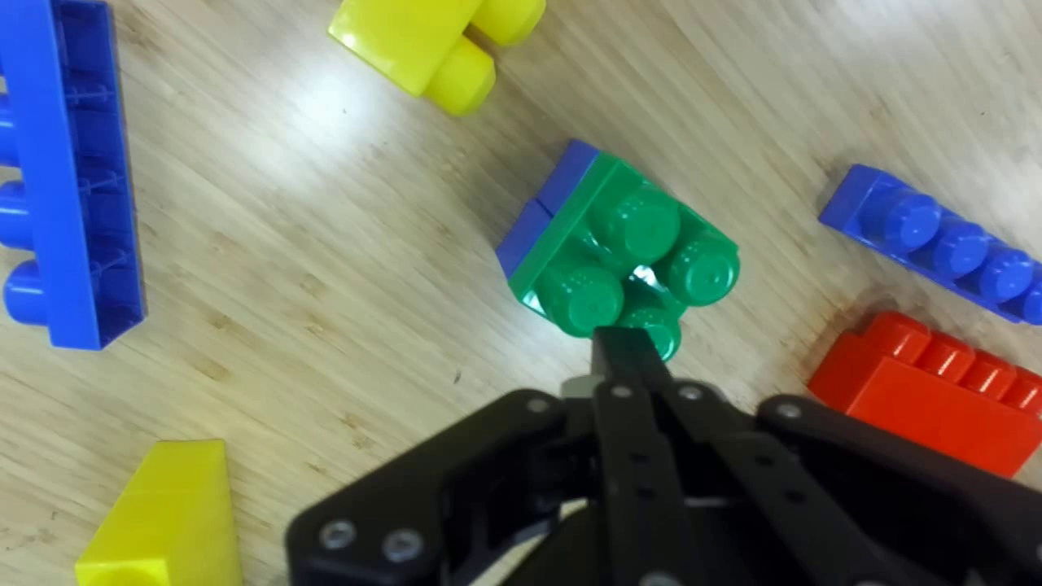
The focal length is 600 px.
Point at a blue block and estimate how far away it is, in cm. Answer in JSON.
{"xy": [881, 212], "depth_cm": 26.8}
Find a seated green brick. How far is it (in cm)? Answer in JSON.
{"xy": [631, 261], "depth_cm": 20.5}
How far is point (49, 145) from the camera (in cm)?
19.9
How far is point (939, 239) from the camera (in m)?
0.270
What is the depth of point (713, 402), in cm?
12.5
